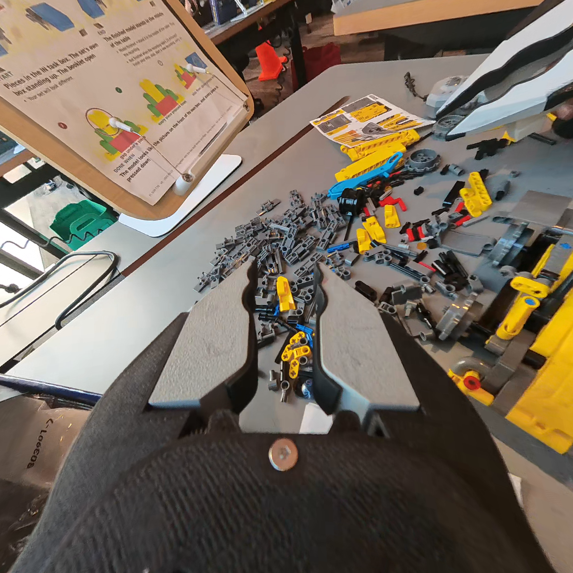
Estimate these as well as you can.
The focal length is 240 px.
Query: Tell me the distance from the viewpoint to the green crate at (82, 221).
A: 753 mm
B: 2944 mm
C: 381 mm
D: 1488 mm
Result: D: 1488 mm
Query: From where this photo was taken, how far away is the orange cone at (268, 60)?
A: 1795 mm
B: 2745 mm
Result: B: 2745 mm
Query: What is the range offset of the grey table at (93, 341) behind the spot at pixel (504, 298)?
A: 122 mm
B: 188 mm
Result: A: 122 mm
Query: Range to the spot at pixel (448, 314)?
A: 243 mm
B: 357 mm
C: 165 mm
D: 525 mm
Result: C: 165 mm
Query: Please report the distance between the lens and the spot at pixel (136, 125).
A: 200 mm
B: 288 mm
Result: B: 288 mm
